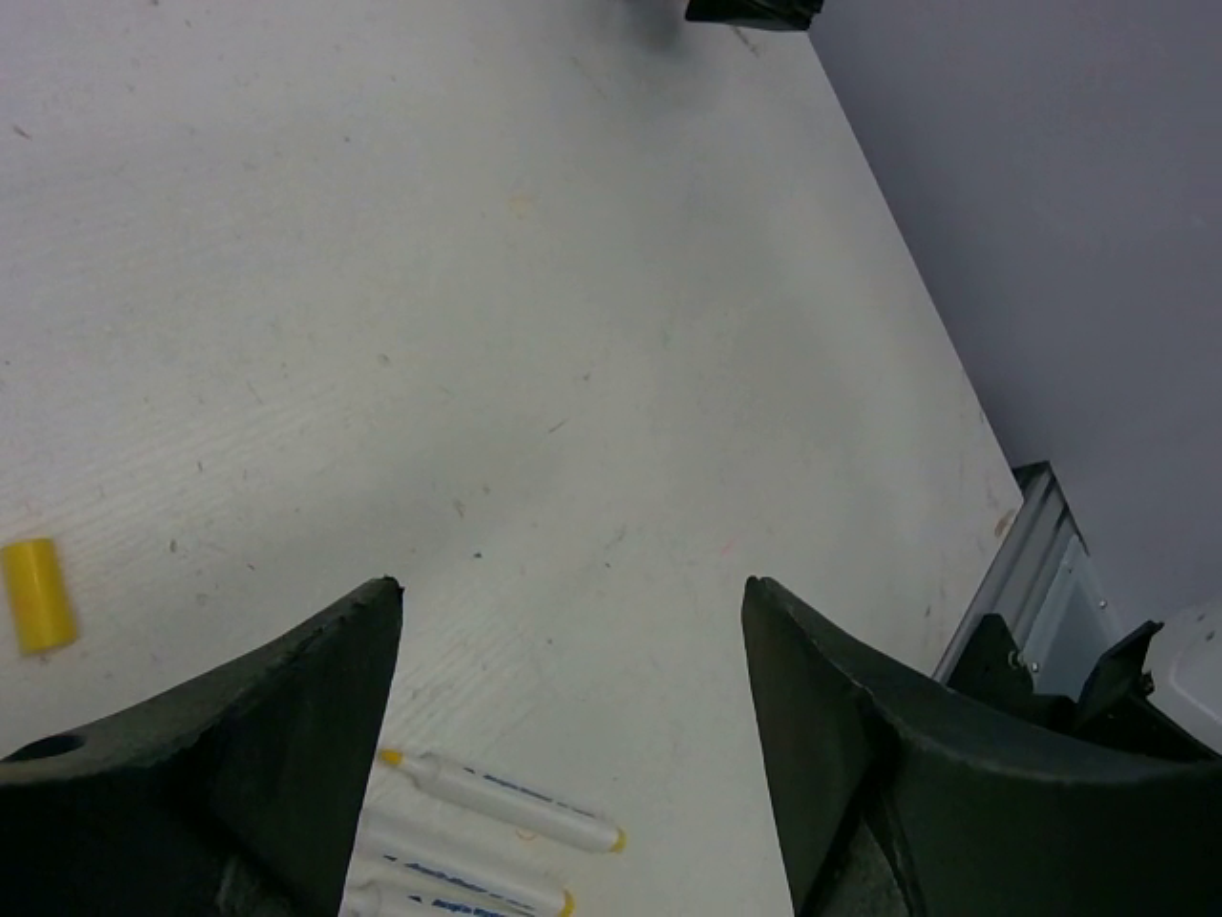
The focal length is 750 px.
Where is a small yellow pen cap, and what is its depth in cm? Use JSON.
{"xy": [35, 587], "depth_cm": 20.8}
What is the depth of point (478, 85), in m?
0.351
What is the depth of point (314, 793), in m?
0.104
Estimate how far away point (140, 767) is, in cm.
6.7
